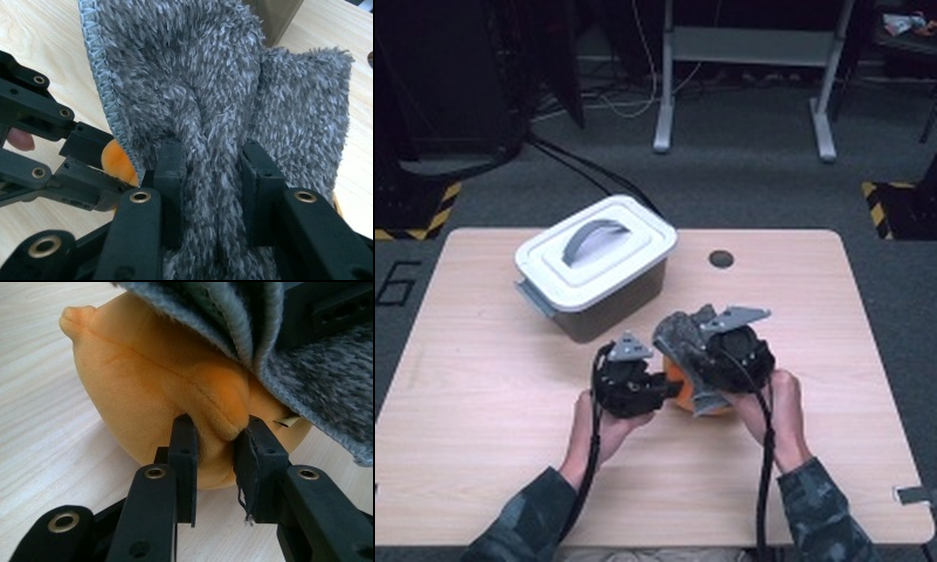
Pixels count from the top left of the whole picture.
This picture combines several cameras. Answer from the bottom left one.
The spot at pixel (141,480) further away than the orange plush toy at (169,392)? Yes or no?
No
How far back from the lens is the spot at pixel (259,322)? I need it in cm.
8.0 cm
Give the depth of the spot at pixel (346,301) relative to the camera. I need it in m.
0.070 m
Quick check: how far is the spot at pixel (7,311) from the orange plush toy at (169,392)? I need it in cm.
21.8 cm
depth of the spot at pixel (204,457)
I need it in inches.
3.7 in
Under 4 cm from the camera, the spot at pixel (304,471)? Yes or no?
No
